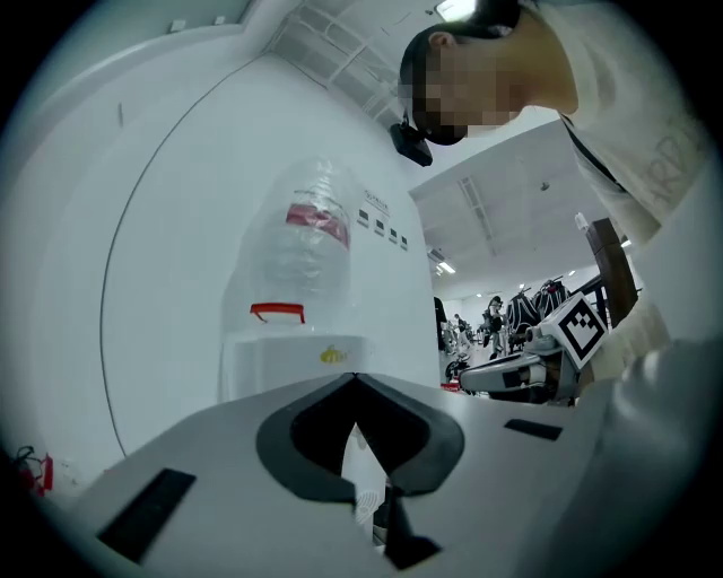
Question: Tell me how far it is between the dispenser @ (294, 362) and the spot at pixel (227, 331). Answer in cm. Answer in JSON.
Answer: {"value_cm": 31.0}

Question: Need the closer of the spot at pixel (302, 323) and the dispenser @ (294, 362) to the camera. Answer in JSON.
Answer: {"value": "dispenser @ (294, 362)"}

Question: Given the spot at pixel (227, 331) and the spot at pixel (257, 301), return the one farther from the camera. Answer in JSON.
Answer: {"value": "spot at pixel (227, 331)"}

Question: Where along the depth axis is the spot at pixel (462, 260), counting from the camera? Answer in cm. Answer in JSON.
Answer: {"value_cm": 587.6}

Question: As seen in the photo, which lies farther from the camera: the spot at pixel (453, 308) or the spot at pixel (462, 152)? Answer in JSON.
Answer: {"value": "spot at pixel (453, 308)"}

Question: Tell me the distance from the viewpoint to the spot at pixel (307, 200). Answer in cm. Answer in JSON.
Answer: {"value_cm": 35.6}

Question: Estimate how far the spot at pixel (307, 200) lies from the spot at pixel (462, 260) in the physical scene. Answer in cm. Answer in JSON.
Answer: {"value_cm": 689.3}

